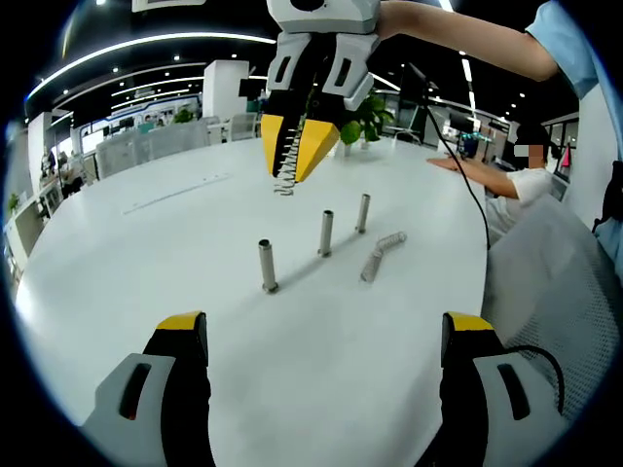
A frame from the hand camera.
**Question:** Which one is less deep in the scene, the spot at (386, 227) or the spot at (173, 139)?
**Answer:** spot at (386, 227)

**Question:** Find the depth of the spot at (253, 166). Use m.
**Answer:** 0.562

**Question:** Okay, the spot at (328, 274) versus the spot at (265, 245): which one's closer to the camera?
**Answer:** spot at (265, 245)

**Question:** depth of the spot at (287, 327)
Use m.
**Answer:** 0.162

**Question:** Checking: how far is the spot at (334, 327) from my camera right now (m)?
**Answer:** 0.165

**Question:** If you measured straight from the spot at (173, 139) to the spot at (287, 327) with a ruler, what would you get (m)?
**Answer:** 1.105

